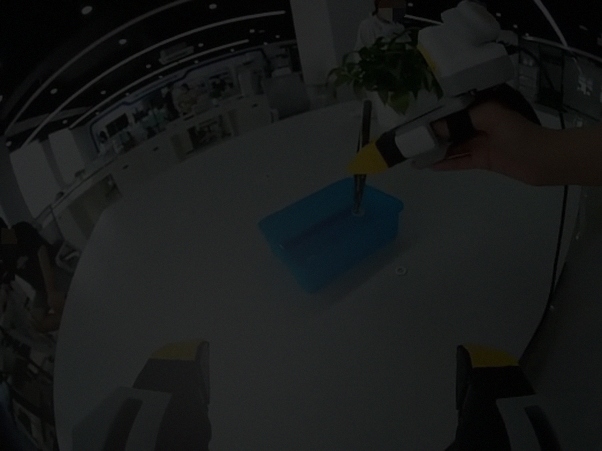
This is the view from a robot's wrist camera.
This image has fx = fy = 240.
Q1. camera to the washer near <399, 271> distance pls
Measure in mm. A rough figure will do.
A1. It's about 283 millimeters away.

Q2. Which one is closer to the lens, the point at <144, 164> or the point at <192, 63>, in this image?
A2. That would be the point at <144, 164>.

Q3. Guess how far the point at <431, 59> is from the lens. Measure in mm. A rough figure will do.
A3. About 142 millimeters.

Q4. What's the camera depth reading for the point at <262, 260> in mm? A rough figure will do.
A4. About 362 millimeters from the camera.

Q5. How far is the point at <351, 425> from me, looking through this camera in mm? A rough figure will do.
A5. That's 161 millimeters.

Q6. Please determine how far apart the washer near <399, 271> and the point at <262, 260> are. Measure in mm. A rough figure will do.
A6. I get 198 millimeters.

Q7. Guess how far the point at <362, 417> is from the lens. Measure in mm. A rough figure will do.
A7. Maybe 164 millimeters.

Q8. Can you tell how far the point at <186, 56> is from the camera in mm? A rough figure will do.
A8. The depth is 3470 millimeters.

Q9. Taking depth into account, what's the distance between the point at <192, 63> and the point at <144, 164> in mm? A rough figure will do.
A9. Roughly 3045 millimeters.

